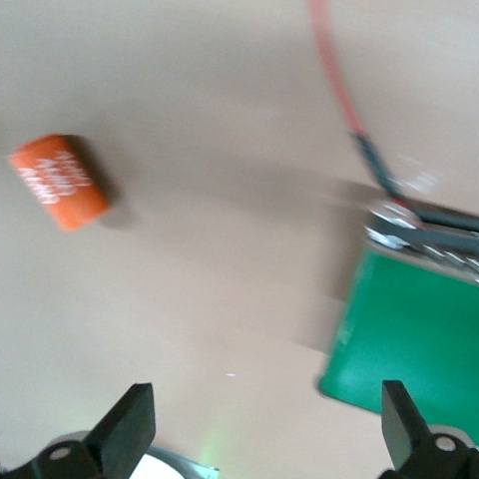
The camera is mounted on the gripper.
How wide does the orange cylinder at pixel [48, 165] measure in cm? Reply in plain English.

roughly 4.8 cm

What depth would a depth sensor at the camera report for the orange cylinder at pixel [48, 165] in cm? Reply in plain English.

About 33.1 cm from the camera.

